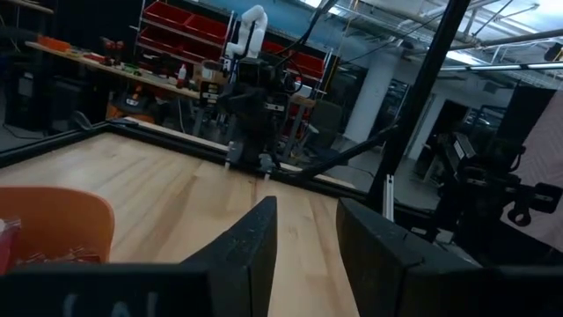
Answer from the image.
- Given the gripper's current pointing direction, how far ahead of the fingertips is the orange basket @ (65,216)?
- 9.7 centimetres.
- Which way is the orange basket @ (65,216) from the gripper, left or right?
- Left.
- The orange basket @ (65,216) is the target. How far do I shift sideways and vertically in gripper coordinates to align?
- 18.3 centimetres left, then 6.1 centimetres down.
